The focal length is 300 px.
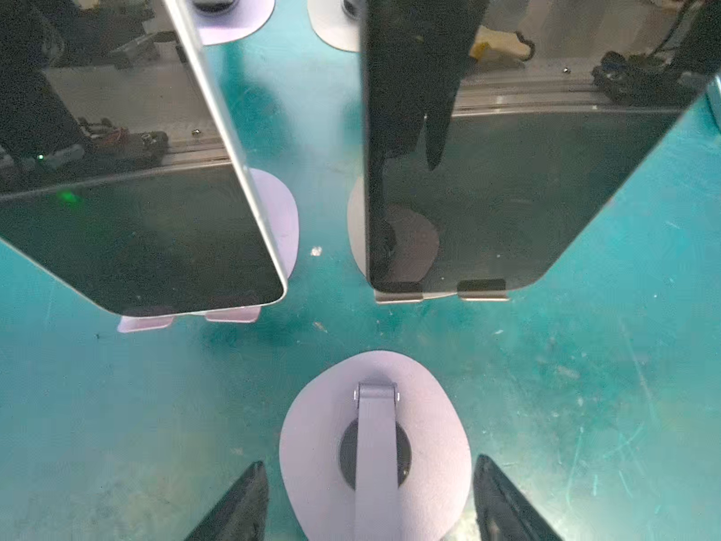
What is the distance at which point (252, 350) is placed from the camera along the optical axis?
14.7 centimetres

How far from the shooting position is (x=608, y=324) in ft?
0.483

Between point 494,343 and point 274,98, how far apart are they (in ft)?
0.618

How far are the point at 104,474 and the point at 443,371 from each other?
0.160 meters

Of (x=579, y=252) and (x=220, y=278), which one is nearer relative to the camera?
(x=220, y=278)

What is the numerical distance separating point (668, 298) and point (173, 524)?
0.256 m

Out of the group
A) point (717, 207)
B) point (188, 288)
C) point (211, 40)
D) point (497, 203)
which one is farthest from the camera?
point (211, 40)

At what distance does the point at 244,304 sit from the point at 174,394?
0.203ft

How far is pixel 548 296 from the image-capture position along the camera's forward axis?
15.3cm

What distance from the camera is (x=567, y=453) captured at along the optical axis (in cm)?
12.7

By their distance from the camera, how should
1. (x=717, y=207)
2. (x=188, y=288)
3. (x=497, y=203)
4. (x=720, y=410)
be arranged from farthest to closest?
(x=717, y=207), (x=720, y=410), (x=188, y=288), (x=497, y=203)

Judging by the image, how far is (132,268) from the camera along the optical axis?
100mm

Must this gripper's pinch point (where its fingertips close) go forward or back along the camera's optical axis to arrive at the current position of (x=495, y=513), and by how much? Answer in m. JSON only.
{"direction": "back", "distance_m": 0.019}

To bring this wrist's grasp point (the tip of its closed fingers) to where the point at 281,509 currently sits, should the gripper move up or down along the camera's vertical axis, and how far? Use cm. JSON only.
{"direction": "down", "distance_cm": 3.7}

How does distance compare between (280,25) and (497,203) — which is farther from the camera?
(280,25)

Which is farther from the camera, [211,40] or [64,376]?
[211,40]

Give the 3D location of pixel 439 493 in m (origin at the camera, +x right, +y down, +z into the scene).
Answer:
(0.035, 0.091, 0.123)

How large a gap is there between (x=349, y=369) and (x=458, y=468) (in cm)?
6.3

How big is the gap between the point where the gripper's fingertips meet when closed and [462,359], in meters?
0.075

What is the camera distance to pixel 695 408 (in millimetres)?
133

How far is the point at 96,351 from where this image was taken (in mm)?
149

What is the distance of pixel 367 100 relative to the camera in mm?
68

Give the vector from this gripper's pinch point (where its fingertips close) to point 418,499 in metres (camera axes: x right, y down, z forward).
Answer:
(0.024, 0.033, 0.033)

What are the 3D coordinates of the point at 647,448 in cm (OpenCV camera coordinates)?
(13.1, 7.5, 12.7)

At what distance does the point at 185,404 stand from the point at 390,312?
105mm

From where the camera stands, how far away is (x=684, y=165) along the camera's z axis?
0.585 feet

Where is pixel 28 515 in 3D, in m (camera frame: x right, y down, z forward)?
(-0.145, 0.099, 0.125)
